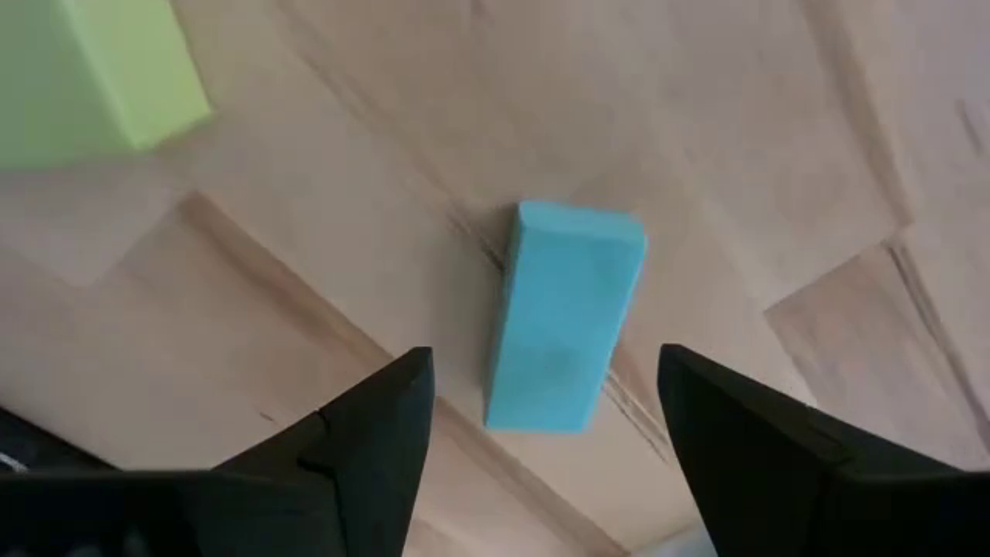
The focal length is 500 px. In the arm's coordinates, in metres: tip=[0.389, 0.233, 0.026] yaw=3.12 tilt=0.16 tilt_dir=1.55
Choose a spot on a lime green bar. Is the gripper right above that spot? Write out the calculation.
Lime green bar: at (101, 90)
Where the gripper would land: (549, 326)
Gap right in the picture ≈ -0.071 m
Gap up in the picture ≈ 0.057 m
Picture right, in the arm's axes = (cos(yaw), sin(yaw)) = (cos(3.12), sin(3.12)) = (-1.000, 0.022)
Picture up, in the arm's axes = (-sin(yaw), cos(yaw)) = (-0.022, -1.000)
Move = gap right × picture right + gap up × picture up = -0.071 × (-1.000, 0.022) + 0.057 × (-0.022, -1.000) = (0.070, -0.059) m
New position = tip + move = (0.389, 0.233) + (0.070, -0.059) = (0.459, 0.174) m
Distance to move = √(0.070² + (-0.059)²) = 0.092 m
Lined up (within 0.02 m)? 0.092 ≥ 0.02, so no
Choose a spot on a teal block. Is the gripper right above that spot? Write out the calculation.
Teal block: at (579, 246)
Where the gripper would land: (549, 326)
Gap right in the picture ≈ 0.006 m
Gap up in the picture ≈ 0.021 m
Picture right, in the arm's axes = (cos(yaw), sin(yaw)) = (cos(3.12), sin(3.12)) = (-1.000, 0.022)
Picture up, in the arm's axes = (-sin(yaw), cos(yaw)) = (-0.022, -1.000)
Move = gap right × picture right + gap up × picture up = 0.006 × (-1.000, 0.022) + 0.021 × (-0.022, -1.000) = (-0.006, -0.021) m
New position = tip + move = (0.389, 0.233) + (-0.006, -0.021) = (0.383, 0.212) m
Distance to move = √((-0.006)² + (-0.021)²) = 0.022 m
Lined up (within 0.02 m)? 0.022 ≥ 0.02, so no
